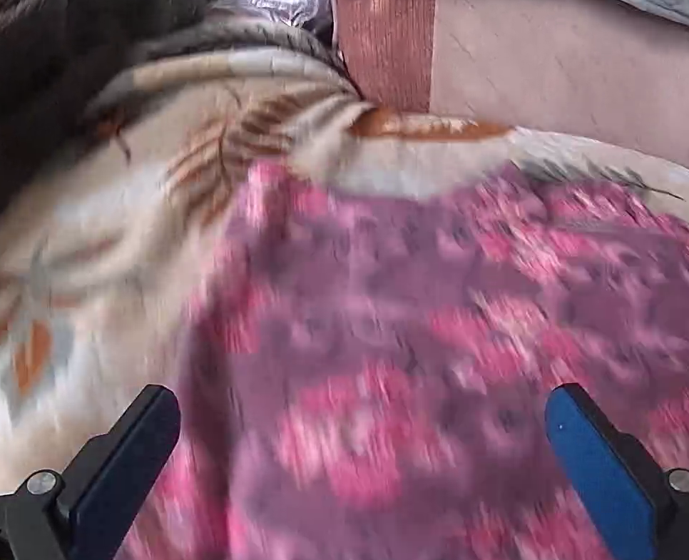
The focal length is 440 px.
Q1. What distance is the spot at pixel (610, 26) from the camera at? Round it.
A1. 29 centimetres

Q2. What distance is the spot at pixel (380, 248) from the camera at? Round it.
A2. 24 centimetres

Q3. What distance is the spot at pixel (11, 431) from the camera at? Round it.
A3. 15 centimetres

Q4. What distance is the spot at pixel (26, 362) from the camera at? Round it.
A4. 19 centimetres

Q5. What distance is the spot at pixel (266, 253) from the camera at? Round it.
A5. 23 centimetres

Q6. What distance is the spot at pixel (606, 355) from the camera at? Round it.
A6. 18 centimetres

